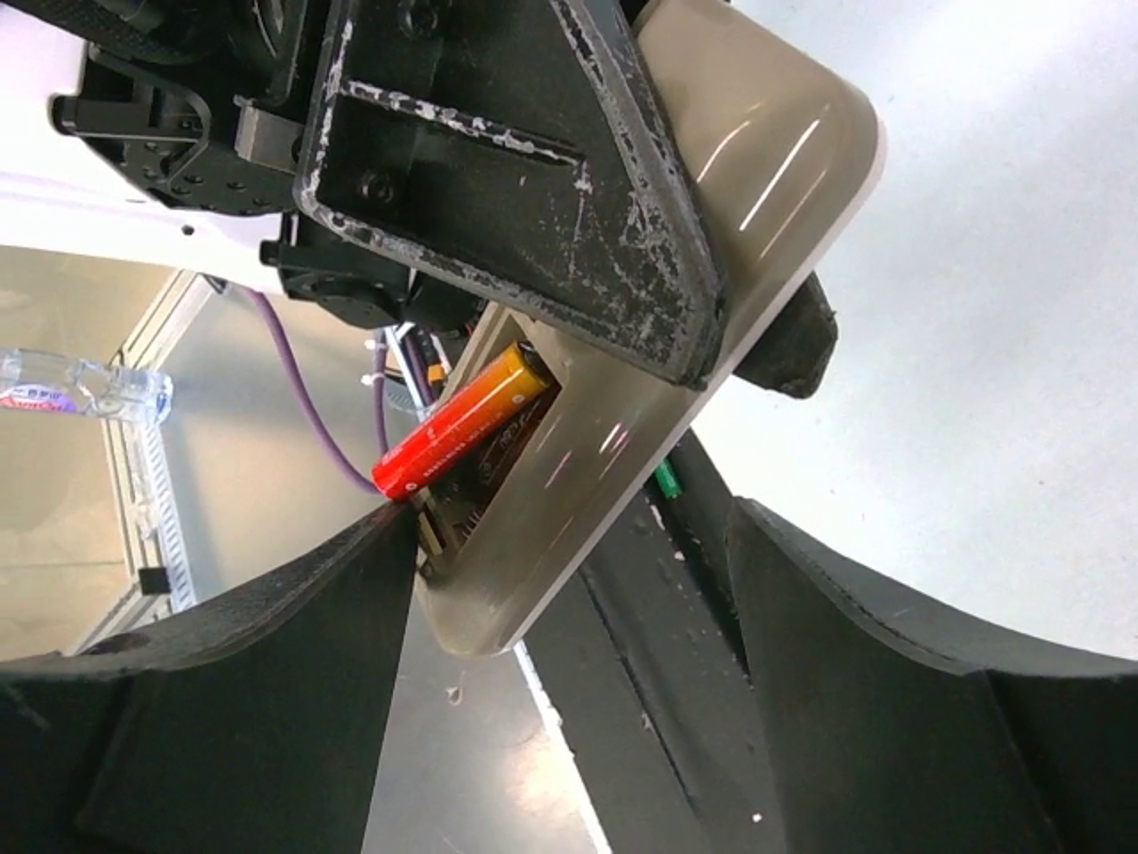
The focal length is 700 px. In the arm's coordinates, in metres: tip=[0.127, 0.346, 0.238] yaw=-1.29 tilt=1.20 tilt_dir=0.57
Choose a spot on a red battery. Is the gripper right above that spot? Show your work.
Red battery: at (516, 378)
Where the gripper would land: (571, 510)
Error right in the picture ≈ 0.008 m (measured parallel to the ground, though from here the point appears left of the landing spot)
Error up in the picture ≈ 0.022 m
Picture right, in the arm's axes = (cos(yaw), sin(yaw)) = (cos(-1.29), sin(-1.29)) = (0.277, -0.961)
Picture up, in the arm's axes = (-sin(yaw), cos(yaw)) = (0.961, 0.277)
Move = error right × picture right + error up × picture up = 0.008 × (0.277, -0.961) + 0.022 × (0.961, 0.277) = (0.023, -0.002) m
Target = tip + move = (0.127, 0.346) + (0.023, -0.002) = (0.150, 0.344) m
Distance to move = √(0.023² + (-0.002)²) = 0.023 m
Lined up (within 0.02 m)? 0.023 ≥ 0.02, so no
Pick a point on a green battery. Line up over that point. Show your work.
Green battery: at (678, 490)
Where the gripper would land: (571, 510)
Error right in the picture ≈ -0.092 m (measured parallel to the ground, though from here the point appears right of the landing spot)
Error up in the picture ≈ 0.036 m
Picture right, in the arm's axes = (cos(yaw), sin(yaw)) = (cos(-1.29), sin(-1.29)) = (0.277, -0.961)
Picture up, in the arm's axes = (-sin(yaw), cos(yaw)) = (0.961, 0.277)
Move = error right × picture right + error up × picture up = -0.092 × (0.277, -0.961) + 0.036 × (0.961, 0.277) = (0.009, 0.098) m
Target = tip + move = (0.127, 0.346) + (0.009, 0.098) = (0.136, 0.444) m
Distance to move = √(0.009² + 0.098²) = 0.098 m
Already lined up (within 0.02 m)? 0.098 ≥ 0.02, so no
